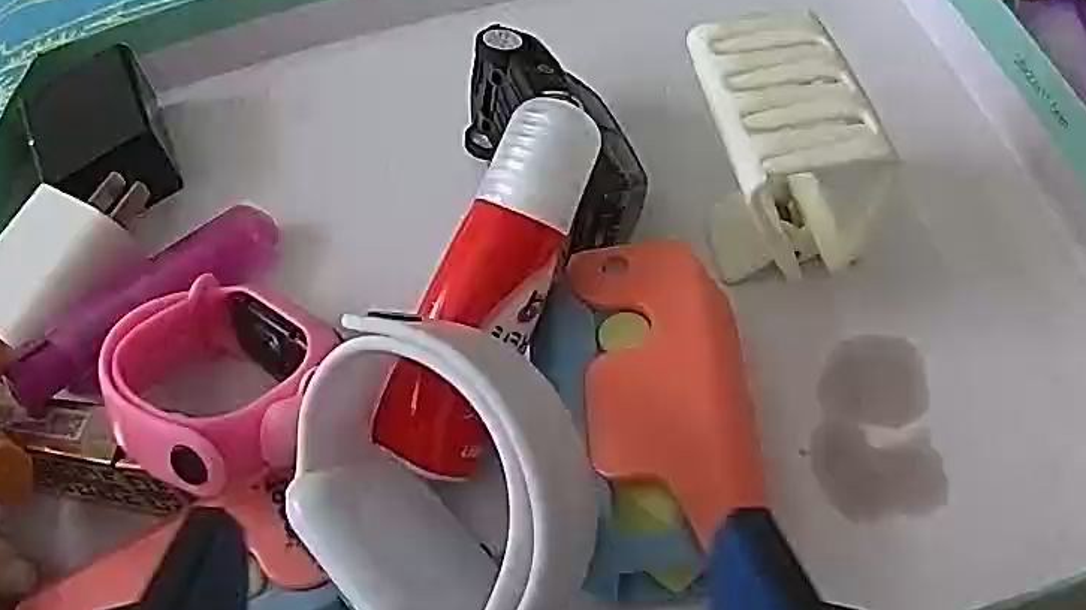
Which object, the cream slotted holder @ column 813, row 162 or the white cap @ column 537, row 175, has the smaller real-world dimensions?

white cap

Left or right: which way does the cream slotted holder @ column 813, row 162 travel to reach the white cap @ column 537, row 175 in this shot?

left

